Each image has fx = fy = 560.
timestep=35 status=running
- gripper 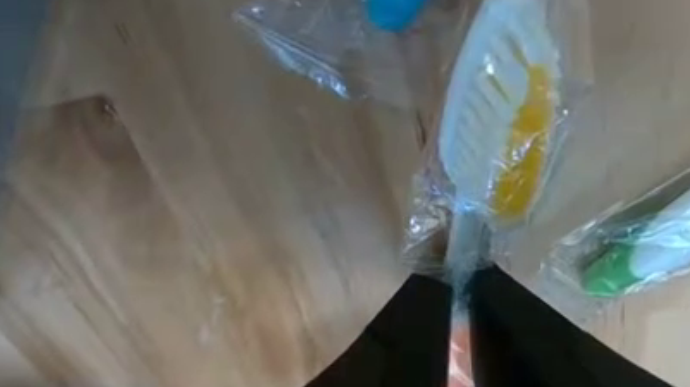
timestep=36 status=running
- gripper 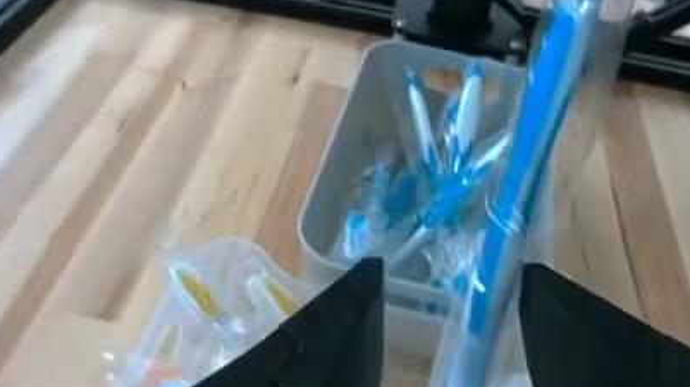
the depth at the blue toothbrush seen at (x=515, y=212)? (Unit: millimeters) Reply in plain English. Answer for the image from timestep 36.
The blue toothbrush seen at (x=515, y=212) sits 100 mm from the camera.
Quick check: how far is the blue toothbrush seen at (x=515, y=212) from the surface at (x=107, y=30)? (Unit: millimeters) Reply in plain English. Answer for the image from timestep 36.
The distance from the blue toothbrush seen at (x=515, y=212) to the surface at (x=107, y=30) is 503 mm.
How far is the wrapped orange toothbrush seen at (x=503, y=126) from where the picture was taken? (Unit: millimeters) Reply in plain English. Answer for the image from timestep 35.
The z-distance from the camera to the wrapped orange toothbrush seen at (x=503, y=126) is 85 mm.
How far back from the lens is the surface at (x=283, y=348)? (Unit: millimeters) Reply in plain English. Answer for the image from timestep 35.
Looking through the camera, the surface at (x=283, y=348) is about 117 mm away.
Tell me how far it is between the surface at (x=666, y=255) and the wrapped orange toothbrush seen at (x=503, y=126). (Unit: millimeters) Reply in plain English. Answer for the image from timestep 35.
Between the surface at (x=666, y=255) and the wrapped orange toothbrush seen at (x=503, y=126), the distance is 44 mm.
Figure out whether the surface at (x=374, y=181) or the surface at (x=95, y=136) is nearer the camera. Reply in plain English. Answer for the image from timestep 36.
Weighing the surface at (x=95, y=136) against the surface at (x=374, y=181) for camera distance, the nearer is the surface at (x=374, y=181).
